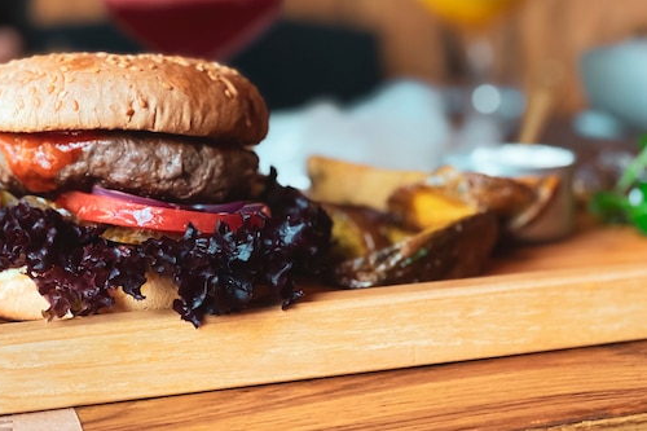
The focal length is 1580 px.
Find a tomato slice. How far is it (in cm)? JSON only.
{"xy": [153, 214], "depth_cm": 56.2}
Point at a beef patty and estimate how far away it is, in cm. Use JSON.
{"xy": [137, 166], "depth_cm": 56.1}
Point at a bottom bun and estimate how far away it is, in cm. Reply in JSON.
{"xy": [34, 304], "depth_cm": 55.4}
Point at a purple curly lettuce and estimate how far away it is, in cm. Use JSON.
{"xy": [126, 267], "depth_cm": 54.0}
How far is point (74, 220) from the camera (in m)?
0.564
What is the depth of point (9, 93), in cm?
56.2
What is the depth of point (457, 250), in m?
0.607
